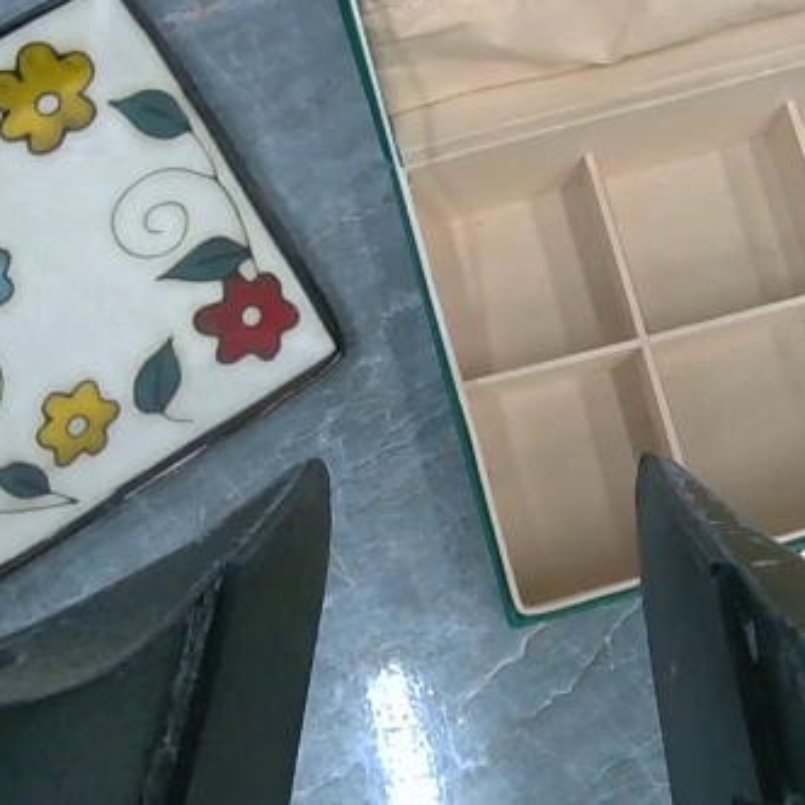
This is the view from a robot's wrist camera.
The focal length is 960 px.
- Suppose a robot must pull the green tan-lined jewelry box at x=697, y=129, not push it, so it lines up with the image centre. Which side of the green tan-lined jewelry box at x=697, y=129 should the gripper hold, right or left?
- Left
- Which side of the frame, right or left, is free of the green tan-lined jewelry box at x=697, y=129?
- Left
